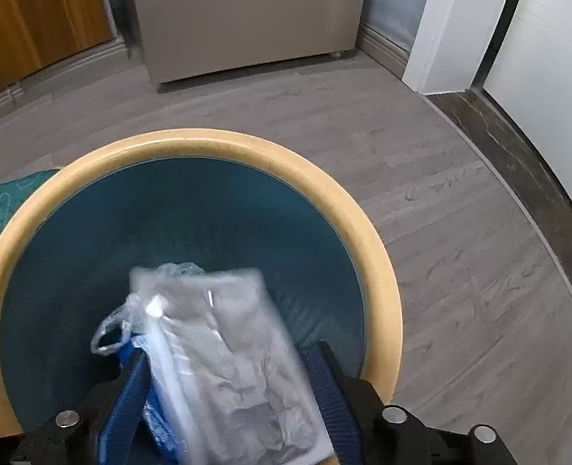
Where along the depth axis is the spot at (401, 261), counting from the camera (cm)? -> 50.8 centimeters.
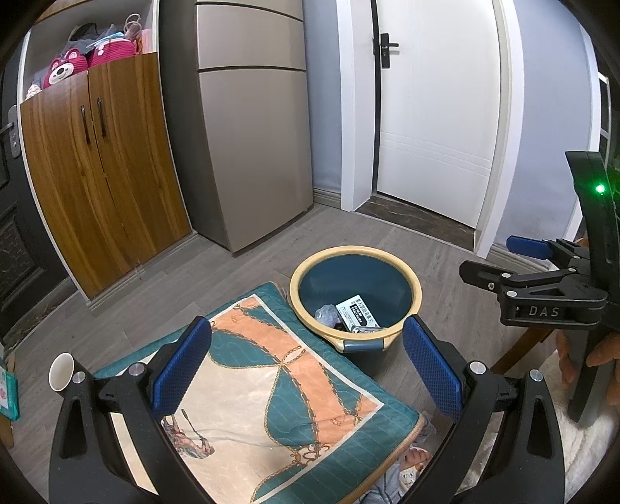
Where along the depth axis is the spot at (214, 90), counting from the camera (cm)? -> 61.6 centimeters.
